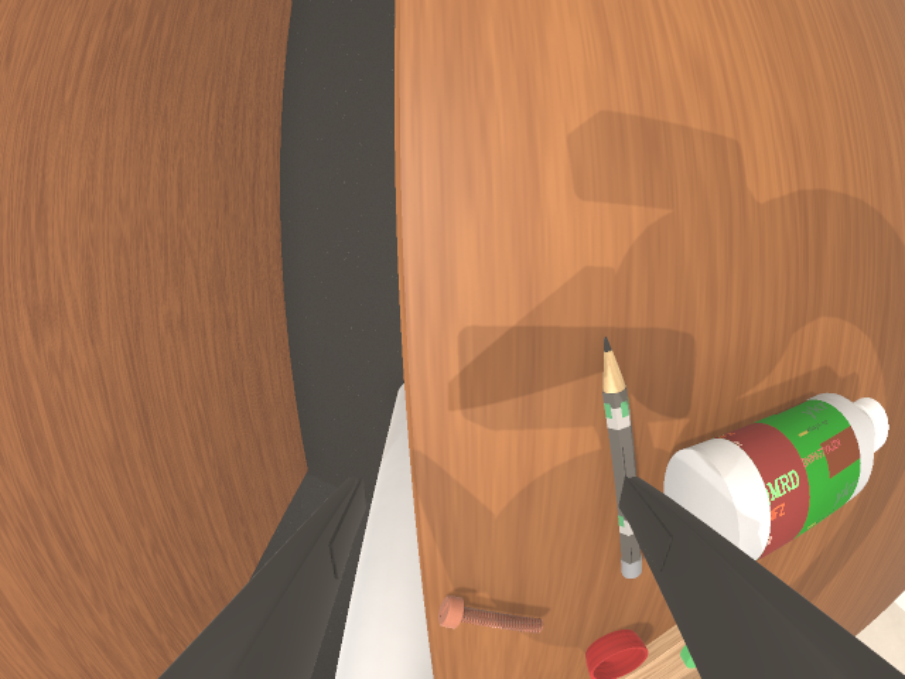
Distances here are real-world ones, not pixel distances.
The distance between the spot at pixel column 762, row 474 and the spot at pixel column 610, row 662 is 164 mm.
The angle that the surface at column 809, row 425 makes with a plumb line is 15°.
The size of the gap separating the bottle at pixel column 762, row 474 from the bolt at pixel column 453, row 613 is 71 mm.
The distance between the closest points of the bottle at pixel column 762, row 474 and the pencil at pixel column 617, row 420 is 14 mm.
